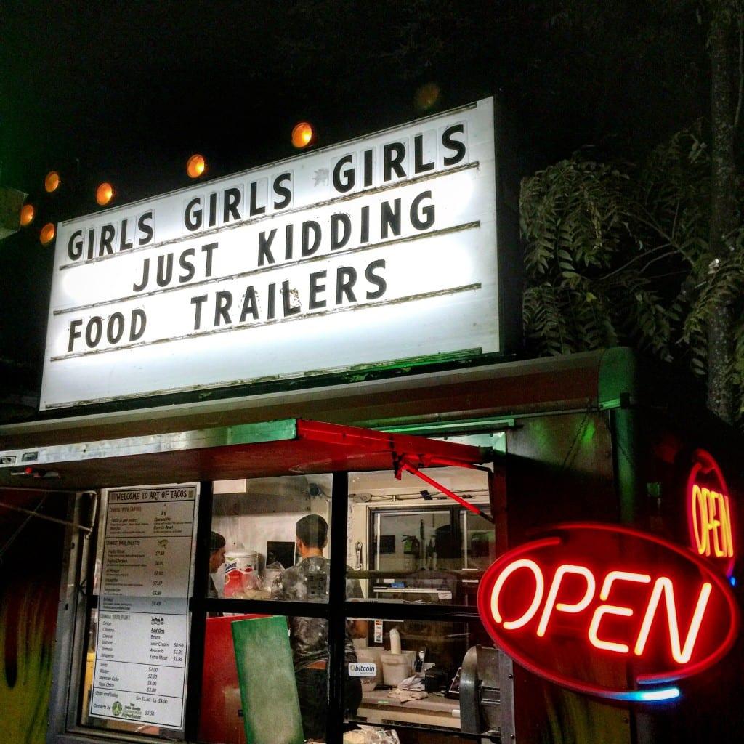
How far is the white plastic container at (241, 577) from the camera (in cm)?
584.8
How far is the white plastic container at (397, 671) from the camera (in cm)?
512.9
